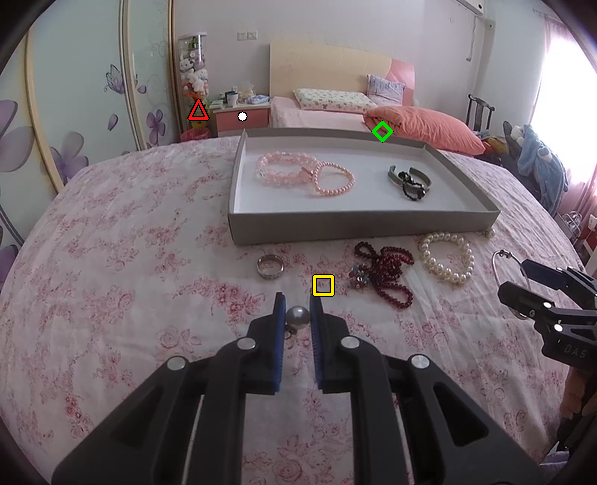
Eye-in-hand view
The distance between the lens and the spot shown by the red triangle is 157.7cm.
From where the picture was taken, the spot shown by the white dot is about 161.4cm away.
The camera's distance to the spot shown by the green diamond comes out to 123.8cm.
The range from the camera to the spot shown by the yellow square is 17.1cm.
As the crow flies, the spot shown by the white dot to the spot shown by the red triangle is 41.8cm.
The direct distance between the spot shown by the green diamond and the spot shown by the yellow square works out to 139.0cm.
